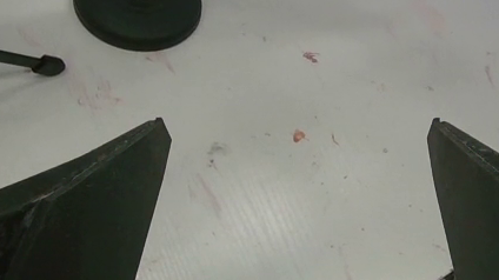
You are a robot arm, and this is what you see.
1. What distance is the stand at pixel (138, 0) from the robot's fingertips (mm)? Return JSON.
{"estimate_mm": 310}
